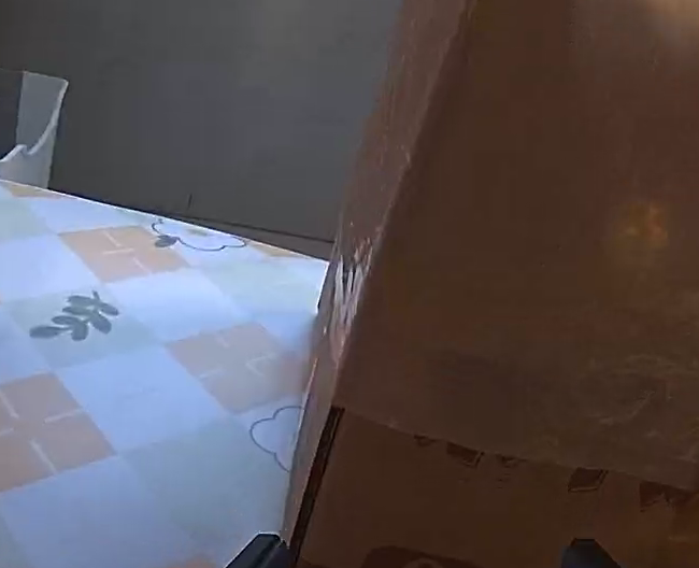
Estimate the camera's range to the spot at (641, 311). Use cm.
roughly 17.4 centimetres
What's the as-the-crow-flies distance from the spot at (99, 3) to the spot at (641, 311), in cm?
roughly 131.0 centimetres
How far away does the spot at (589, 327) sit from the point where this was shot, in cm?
roughly 17.8 centimetres
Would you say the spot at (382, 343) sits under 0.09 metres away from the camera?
no
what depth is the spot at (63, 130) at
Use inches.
roughly 54.8 inches
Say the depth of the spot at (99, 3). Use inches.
roughly 50.5 inches
